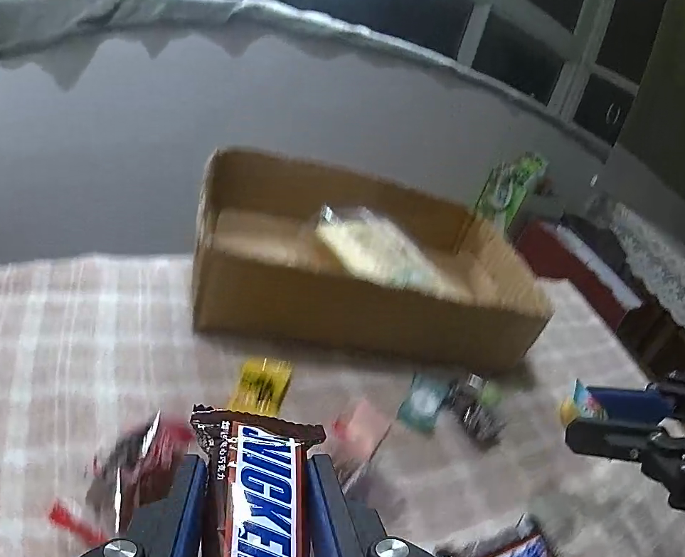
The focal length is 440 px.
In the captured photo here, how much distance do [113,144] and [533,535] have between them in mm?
699

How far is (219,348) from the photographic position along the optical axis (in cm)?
25.3

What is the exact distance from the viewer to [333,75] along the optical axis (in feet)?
2.275

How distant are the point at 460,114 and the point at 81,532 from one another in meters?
0.917

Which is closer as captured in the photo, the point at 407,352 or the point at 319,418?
the point at 319,418

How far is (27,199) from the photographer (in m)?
0.566

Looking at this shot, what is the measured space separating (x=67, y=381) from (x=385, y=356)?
20.3 centimetres

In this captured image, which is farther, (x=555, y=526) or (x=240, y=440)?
(x=555, y=526)

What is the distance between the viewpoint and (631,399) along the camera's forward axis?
201 mm

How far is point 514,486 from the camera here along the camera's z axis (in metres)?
0.243

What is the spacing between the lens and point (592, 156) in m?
1.109

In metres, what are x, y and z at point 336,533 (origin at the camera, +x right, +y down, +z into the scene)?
(0.001, 0.053, 0.081)

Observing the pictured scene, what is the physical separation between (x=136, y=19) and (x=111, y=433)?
576 millimetres

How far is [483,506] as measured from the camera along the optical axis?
0.730 feet

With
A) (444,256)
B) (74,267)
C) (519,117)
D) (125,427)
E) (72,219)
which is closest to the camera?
(125,427)

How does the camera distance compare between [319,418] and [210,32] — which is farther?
[210,32]

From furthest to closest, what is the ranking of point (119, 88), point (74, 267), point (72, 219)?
point (72, 219)
point (119, 88)
point (74, 267)

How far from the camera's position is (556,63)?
71.93 inches

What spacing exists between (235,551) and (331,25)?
732 millimetres

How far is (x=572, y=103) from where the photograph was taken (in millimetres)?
1935

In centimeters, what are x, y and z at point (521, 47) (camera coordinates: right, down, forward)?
(85.6, -107.2, 169.5)

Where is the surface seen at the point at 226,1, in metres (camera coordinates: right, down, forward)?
(-0.143, -0.417, 0.540)

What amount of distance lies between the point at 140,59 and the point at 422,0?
1.295 meters
